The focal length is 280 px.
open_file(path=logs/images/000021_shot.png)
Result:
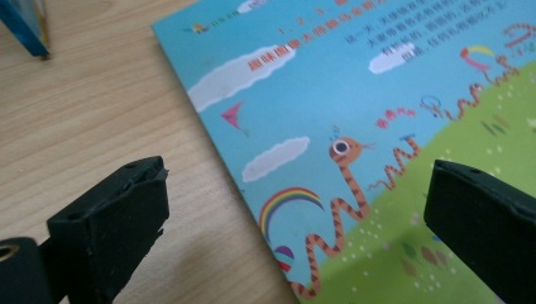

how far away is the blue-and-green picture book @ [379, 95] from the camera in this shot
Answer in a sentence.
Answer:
It's roughly 12.5 cm from the lens.
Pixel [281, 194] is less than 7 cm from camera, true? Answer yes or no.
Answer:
No.
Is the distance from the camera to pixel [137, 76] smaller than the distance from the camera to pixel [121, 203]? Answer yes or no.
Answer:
No.
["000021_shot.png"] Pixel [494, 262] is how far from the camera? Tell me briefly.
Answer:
About 6.5 cm.
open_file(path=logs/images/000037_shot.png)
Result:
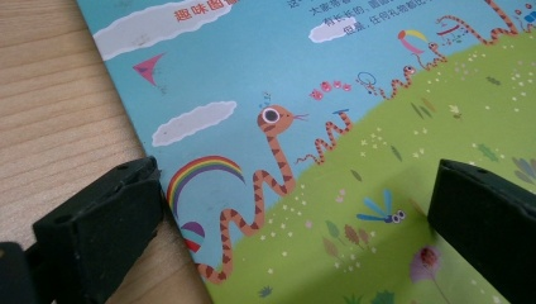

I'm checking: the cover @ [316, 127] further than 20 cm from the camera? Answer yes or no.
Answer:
No.
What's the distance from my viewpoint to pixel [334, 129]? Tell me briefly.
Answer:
Depth: 9.6 cm.
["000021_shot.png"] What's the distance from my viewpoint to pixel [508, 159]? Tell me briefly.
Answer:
10.7 cm, roughly.
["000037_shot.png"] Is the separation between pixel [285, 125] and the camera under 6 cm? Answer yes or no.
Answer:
No.
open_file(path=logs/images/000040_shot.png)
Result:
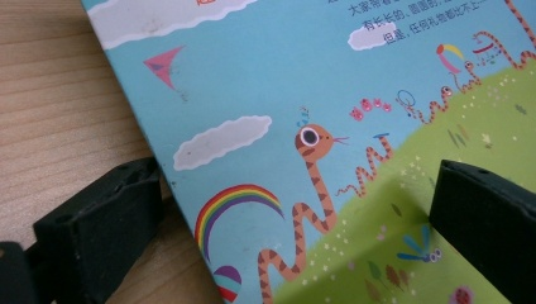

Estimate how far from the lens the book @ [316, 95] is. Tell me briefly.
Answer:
8.8 cm from the camera.
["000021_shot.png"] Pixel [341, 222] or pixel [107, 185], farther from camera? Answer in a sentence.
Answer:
My answer is pixel [341, 222].
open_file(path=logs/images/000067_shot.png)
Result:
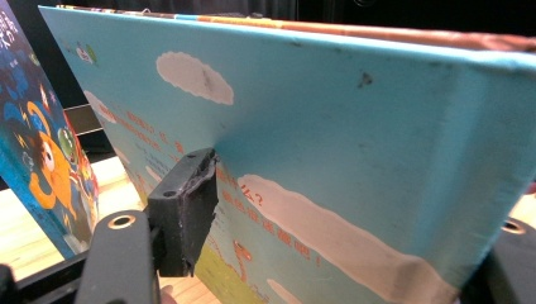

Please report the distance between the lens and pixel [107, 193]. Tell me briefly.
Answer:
Somewhere near 41.7 cm.
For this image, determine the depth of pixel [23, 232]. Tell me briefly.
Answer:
About 35.4 cm from the camera.
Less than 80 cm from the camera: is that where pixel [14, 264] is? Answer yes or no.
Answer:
Yes.
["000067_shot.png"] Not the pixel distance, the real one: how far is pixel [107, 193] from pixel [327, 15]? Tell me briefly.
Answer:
approx 140.2 cm
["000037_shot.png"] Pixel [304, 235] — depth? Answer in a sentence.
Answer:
I'd estimate 8.1 cm.
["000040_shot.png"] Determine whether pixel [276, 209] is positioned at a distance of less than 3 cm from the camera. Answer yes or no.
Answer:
No.
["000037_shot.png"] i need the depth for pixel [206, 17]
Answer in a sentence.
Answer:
It's roughly 11.1 cm from the lens.
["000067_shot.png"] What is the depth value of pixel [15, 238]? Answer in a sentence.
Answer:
It's roughly 34.6 cm from the lens.
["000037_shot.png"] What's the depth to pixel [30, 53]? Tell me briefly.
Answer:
Close to 11.2 cm.
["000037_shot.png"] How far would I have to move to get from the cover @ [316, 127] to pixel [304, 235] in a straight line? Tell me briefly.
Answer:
Roughly 3.7 cm in a straight line.
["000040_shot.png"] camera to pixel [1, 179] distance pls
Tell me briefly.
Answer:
About 8.5 cm from the camera.
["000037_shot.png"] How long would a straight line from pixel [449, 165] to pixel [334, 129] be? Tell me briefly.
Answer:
Somewhere around 3.6 cm.
